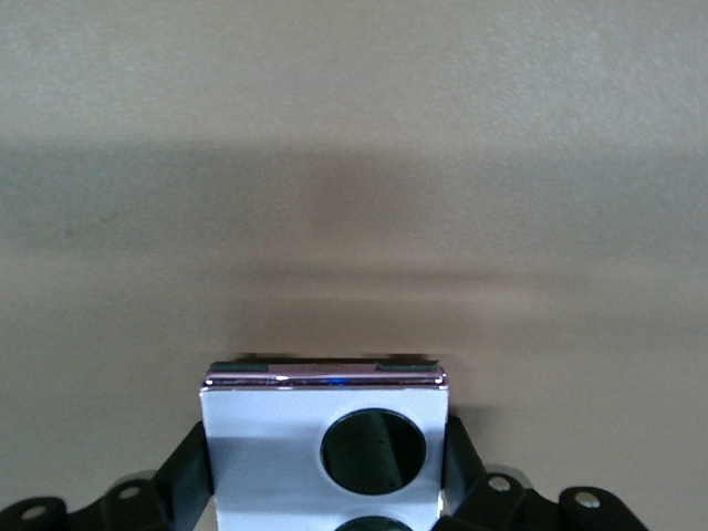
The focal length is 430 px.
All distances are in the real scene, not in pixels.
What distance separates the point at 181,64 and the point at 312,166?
0.043 metres

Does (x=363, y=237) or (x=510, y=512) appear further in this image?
(x=363, y=237)

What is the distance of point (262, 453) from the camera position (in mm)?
131

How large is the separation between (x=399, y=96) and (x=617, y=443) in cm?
13.4

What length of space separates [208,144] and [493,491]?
4.61 inches

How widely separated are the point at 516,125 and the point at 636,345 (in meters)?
0.080

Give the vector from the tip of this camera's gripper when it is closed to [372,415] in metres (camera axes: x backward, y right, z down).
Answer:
(0.039, 0.015, -0.020)

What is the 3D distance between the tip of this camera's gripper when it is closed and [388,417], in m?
0.048

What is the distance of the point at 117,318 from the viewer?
5.27 inches

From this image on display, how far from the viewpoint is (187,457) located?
127 millimetres

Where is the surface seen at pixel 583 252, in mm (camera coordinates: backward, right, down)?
(-125, 66, -5)

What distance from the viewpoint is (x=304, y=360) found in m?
0.138

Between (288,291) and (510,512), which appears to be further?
(288,291)

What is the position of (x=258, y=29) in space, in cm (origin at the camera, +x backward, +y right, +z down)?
(-10.9, -2.5, -6.2)

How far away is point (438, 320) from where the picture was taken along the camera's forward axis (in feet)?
0.434

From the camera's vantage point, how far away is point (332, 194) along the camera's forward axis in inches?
4.78

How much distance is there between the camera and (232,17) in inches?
4.26

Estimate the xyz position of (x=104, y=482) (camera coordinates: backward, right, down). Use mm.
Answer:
(-153, -91, 77)

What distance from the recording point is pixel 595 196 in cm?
12.0

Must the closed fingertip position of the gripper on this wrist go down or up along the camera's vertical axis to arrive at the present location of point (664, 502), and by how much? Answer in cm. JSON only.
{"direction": "down", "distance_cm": 2.1}

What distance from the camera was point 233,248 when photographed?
12.7cm

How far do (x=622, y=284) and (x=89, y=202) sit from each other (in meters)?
0.159

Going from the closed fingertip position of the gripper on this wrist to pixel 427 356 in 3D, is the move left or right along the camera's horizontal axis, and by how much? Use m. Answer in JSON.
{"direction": "right", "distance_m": 0.033}

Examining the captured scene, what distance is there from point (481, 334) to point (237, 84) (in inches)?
3.98

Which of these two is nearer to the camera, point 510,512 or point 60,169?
point 510,512
